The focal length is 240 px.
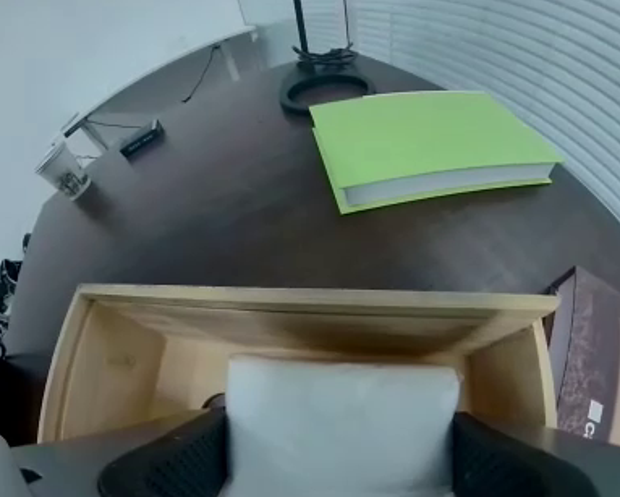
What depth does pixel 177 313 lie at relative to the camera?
4.64 inches

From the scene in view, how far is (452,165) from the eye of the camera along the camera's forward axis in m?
0.190

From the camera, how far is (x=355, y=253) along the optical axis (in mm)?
188

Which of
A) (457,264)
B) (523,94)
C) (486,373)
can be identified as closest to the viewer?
(486,373)

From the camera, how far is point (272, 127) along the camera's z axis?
325 mm

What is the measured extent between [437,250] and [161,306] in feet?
0.619

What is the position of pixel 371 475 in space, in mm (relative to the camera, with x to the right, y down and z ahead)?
(19, 73, 57)

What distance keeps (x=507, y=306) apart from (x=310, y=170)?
0.222m

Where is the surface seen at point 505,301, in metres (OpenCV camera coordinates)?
(0.071, 0.017, 0.071)

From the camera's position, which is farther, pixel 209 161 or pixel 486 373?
pixel 209 161

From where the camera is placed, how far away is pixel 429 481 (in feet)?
0.174

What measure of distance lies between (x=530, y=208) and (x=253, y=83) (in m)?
0.508

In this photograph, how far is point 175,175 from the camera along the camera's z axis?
30.6 centimetres

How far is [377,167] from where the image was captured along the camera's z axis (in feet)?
0.657

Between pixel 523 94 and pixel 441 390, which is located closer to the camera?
pixel 441 390

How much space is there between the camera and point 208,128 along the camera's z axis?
367 millimetres

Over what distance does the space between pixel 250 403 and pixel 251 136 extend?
0.324m
